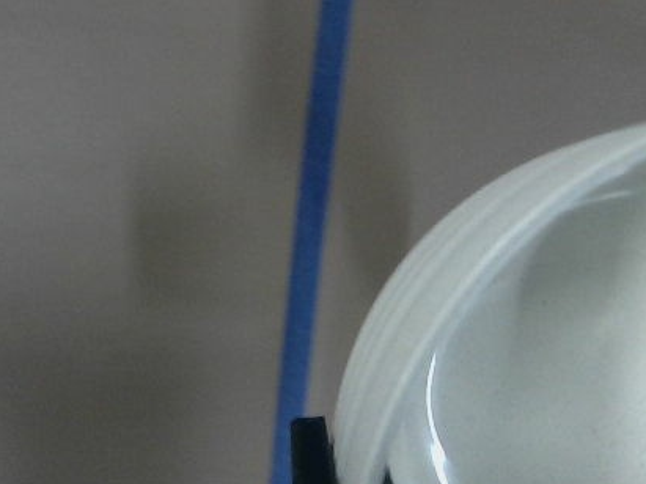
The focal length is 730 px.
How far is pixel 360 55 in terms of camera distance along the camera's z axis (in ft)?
0.73

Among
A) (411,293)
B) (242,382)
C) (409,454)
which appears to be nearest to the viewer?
(411,293)

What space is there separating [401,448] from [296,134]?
0.312ft

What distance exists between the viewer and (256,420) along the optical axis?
9.52 inches

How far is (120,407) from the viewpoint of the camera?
22.7 cm

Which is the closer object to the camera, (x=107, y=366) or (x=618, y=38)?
(x=107, y=366)

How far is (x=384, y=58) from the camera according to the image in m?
0.22

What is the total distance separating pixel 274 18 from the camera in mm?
210

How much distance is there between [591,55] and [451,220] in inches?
4.92

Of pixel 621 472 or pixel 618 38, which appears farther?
pixel 618 38

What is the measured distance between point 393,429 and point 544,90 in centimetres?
15.4

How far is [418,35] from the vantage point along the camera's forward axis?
0.739 ft

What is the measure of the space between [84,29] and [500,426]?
0.16 metres

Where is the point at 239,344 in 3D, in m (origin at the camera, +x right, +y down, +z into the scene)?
(-0.027, 0.033, 0.233)

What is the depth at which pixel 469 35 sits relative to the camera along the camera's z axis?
23.0 cm

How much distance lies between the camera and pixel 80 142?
202mm

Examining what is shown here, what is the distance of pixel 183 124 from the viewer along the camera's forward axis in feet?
0.69

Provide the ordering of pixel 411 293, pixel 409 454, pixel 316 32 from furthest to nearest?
pixel 316 32 → pixel 409 454 → pixel 411 293

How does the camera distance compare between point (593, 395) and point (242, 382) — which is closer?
point (593, 395)

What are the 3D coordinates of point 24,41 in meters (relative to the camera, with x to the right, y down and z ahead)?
(-0.081, -0.054, 0.190)

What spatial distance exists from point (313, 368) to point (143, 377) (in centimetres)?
5.5

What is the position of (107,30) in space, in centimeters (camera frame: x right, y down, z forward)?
(-6.0, -5.9, 19.6)

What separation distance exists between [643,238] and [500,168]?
63mm
